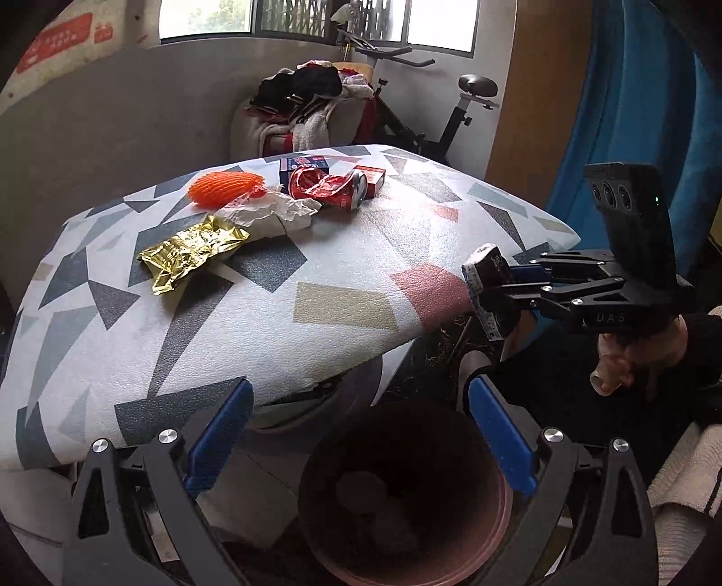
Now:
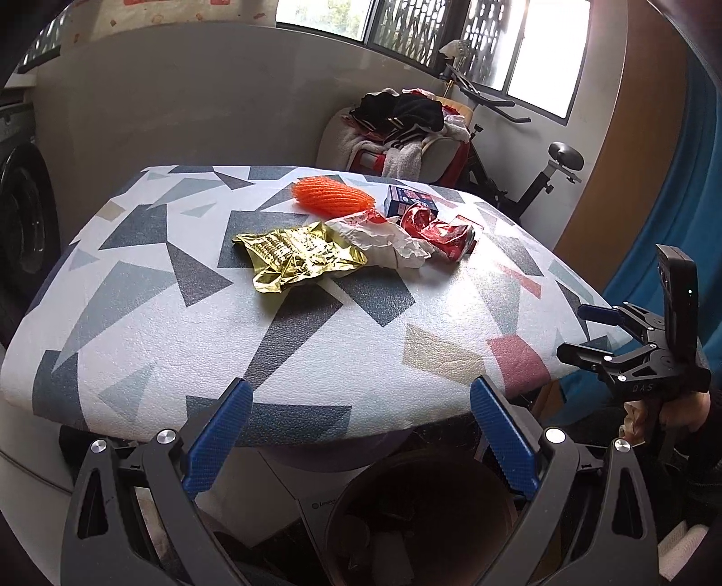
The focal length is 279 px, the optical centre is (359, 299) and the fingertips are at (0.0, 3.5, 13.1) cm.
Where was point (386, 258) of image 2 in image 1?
[272, 226]
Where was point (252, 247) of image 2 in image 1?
[151, 258]
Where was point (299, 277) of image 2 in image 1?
[186, 271]
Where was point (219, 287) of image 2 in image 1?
[130, 304]
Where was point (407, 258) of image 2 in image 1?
[292, 221]
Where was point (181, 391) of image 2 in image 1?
[110, 403]
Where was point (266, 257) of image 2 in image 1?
[161, 263]
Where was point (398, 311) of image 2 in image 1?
[288, 273]
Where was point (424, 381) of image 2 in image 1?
[318, 334]
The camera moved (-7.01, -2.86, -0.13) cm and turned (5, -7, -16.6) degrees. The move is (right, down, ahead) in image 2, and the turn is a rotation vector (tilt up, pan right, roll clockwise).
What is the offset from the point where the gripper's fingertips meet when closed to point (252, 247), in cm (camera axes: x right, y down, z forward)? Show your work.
In image 1: (151, 258)
Lens distortion: too large to triangulate
Depth ≈ 28.6 cm
Right of the camera ≈ -11.7 cm
Down from the camera ≈ -5.8 cm
Offset = (right, down, depth) - fingertips = (-11.7, -5.8, 28.6) - (0.0, 3.5, 13.1) = (-11.7, -9.3, 15.5) cm
Between the fingers? no
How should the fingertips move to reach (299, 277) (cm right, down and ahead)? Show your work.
In image 1: (186, 271)
Lens distortion: too large to triangulate
Depth ≈ 25.4 cm
Right of the camera = (x - centre x) * depth / focal length = (299 - 359) * 25.4 / 279 = -5.5 cm
Down from the camera = (y - centre y) * depth / focal length = (277 - 299) * 25.4 / 279 = -2.0 cm
Offset = (right, down, depth) - fingertips = (-5.5, -2.0, 25.4) - (0.0, 3.5, 13.1) = (-5.5, -5.5, 12.3) cm
Between the fingers? no
